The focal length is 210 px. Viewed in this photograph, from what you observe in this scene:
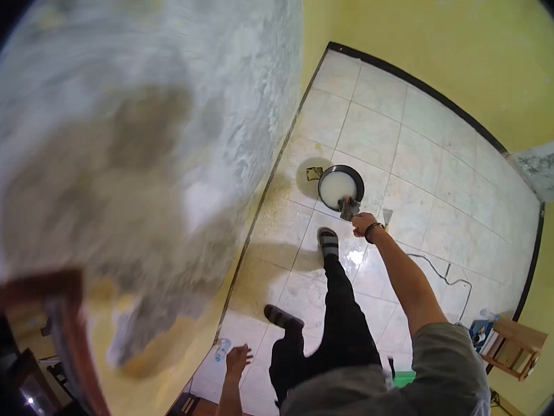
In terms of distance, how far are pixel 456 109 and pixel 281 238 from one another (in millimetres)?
1711

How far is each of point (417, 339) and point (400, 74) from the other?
1.68m

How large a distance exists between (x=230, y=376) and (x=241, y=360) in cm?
6.8

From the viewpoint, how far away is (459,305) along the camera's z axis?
108.2 centimetres

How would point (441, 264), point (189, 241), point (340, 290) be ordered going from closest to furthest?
point (189, 241), point (340, 290), point (441, 264)

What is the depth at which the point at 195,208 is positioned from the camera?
1.488 ft

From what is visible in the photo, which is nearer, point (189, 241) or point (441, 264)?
point (189, 241)

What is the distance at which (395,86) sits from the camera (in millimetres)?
1182

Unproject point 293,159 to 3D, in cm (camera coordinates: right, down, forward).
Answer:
(9.7, -29.7, 128.1)

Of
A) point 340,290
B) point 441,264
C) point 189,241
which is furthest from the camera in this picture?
point 441,264

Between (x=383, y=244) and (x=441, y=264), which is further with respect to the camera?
(x=441, y=264)

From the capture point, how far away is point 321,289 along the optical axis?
120.3 centimetres

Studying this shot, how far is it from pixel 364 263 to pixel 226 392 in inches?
42.03

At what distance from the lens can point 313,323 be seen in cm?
121.9

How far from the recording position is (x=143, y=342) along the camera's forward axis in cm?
33.4

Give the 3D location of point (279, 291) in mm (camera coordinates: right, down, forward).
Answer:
(12, 509, 1231)

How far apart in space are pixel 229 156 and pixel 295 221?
0.78 meters

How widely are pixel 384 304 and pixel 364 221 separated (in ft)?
2.89

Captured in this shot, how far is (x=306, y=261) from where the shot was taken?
1236 millimetres

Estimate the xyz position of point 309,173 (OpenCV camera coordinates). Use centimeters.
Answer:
(19.1, -20.2, 124.5)

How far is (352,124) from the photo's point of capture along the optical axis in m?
1.24

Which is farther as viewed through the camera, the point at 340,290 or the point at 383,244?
the point at 340,290

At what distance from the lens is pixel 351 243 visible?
1219 mm
